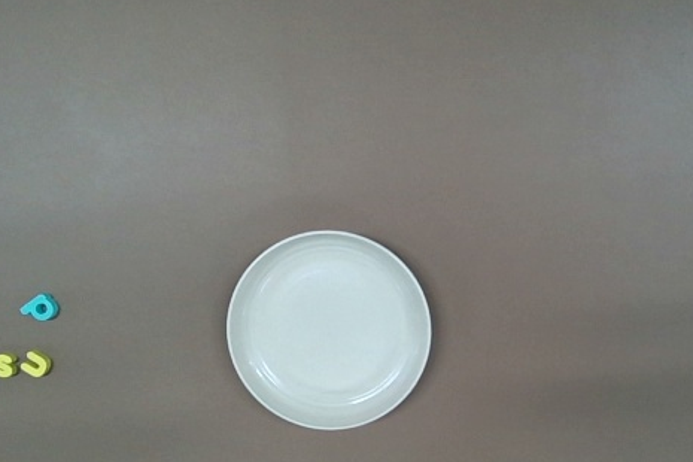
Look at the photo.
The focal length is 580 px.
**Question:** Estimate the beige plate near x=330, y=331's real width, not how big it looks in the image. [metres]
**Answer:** 0.199 m

